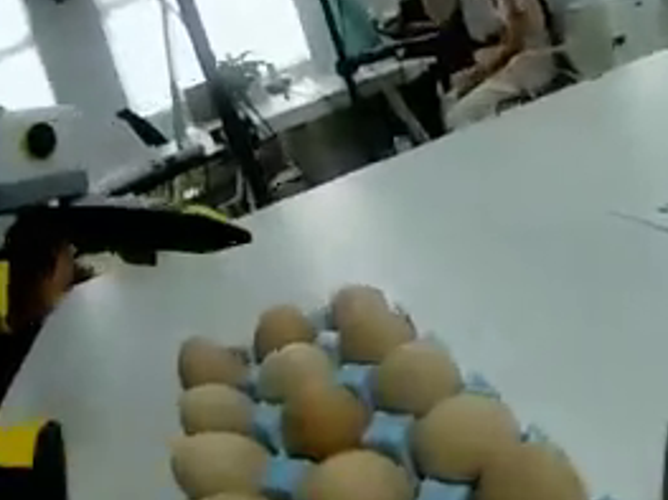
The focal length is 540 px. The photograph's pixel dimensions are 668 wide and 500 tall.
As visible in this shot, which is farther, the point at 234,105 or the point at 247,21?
the point at 247,21

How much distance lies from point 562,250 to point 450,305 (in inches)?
3.75

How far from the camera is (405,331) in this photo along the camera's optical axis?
10.74 inches

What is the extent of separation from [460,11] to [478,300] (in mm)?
2428

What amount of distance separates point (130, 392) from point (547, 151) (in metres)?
0.498

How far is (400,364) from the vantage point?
0.228 m

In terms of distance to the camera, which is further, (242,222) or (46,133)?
(242,222)

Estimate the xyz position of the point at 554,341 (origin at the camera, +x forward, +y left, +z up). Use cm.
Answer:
(28.1, -12.3, -5.4)

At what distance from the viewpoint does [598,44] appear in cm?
303.0

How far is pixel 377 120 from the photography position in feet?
7.148

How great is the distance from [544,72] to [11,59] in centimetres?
411.2

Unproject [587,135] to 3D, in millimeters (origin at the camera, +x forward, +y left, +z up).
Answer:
(566, -298, 129)

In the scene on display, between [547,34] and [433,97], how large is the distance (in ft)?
1.942

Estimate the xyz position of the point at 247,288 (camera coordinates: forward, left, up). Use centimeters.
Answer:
(50.6, 8.2, -3.7)

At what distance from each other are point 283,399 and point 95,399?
22.3 cm

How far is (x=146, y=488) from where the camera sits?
0.907 ft

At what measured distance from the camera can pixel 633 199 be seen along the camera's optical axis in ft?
1.273

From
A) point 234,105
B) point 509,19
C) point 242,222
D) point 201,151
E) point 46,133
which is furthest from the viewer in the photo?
point 509,19

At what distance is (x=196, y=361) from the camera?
301 millimetres

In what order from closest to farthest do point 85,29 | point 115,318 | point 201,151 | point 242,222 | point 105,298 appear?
point 115,318 → point 105,298 → point 242,222 → point 201,151 → point 85,29

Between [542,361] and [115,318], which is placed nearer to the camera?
[542,361]

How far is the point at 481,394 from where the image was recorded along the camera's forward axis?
0.201m

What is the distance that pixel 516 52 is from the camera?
1976 millimetres
